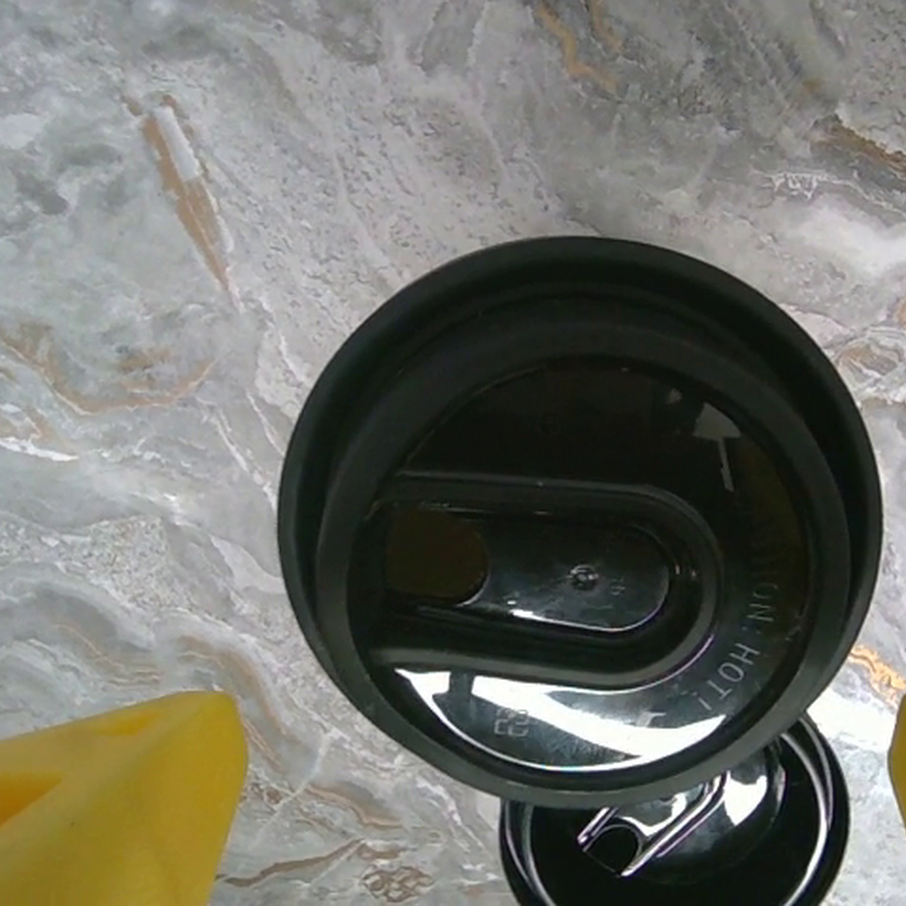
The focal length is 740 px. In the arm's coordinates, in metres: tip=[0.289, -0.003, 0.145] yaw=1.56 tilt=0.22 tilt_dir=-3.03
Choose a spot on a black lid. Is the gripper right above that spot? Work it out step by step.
Black lid: at (574, 548)
Going straight down, the gripper lands at: (567, 691)
Error right in the image ≈ 0.002 m
Error up in the image ≈ 0.021 m
Image right, in the arm's axes = (cos(yaw), sin(yaw)) = (cos(1.56), sin(1.56)) = (0.011, 1.000)
Image up, in the arm's axes = (-sin(yaw), cos(yaw)) = (-1.000, 0.011)
Move = error right × image right + error up × image up = 0.002 × (0.011, 1.000) + 0.021 × (-1.000, 0.011) = (-0.021, 0.002) m
Goal = tip + move = (0.289, -0.003) + (-0.021, 0.002) = (0.268, -0.001) m
Distance to move = √((-0.021)² + 0.002²) = 0.021 m
Lined up (within 0.02 m)? 0.021 ≥ 0.02, so no
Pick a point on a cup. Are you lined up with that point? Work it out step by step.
Cup: at (697, 852)
Going straight down, the gripper lands at: (567, 691)
Error right in the image ≈ 0.035 m
Error up in the image ≈ -0.100 m
Image right, in the arm's axes = (cos(yaw), sin(yaw)) = (cos(1.56), sin(1.56)) = (0.011, 1.000)
Image up, in the arm's axes = (-sin(yaw), cos(yaw)) = (-1.000, 0.011)
Move = error right × image right + error up × image up = 0.035 × (0.011, 1.000) + (-0.100) × (-1.000, 0.011) = (0.100, 0.034) m
Goal = tip + move = (0.289, -0.003) + (0.100, 0.034) = (0.389, 0.031) m
Distance to move = √(0.100² + 0.034²) = 0.106 m
Lined up (within 0.02 m)? 0.106 ≥ 0.02, so no
